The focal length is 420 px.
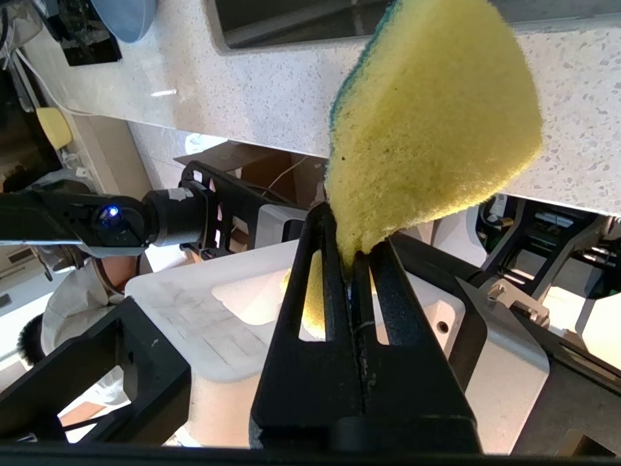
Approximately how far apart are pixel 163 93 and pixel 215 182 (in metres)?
0.144

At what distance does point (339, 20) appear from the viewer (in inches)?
19.48

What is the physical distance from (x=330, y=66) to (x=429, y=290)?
0.702ft

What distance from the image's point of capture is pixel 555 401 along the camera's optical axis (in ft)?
1.038

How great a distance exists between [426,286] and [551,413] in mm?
137

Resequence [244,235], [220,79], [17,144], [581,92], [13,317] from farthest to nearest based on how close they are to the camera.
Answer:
[13,317] → [17,144] → [244,235] → [220,79] → [581,92]

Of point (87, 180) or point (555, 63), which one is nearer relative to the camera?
point (555, 63)

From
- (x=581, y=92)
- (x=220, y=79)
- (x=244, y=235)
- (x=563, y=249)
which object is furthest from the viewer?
(x=563, y=249)

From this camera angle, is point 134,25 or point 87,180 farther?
point 87,180

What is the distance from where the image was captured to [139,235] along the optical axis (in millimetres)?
572

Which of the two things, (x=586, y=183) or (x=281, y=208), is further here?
(x=281, y=208)

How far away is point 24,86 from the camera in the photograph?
103.5cm

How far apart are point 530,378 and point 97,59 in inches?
31.19

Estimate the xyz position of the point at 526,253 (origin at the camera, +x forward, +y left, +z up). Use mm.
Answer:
(894, -456, -43)

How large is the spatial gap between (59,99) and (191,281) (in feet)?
3.392

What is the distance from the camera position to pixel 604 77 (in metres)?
0.204

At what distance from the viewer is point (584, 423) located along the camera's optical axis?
0.308 m

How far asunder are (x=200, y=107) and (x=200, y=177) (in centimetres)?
14.6

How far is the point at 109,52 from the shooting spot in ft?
2.184

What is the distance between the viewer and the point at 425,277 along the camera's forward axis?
409mm

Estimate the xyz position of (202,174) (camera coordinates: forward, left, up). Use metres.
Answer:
(0.646, 0.169, 0.091)

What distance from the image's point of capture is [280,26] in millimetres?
479

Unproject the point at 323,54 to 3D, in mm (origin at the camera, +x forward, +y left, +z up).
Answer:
(333, -10, 142)
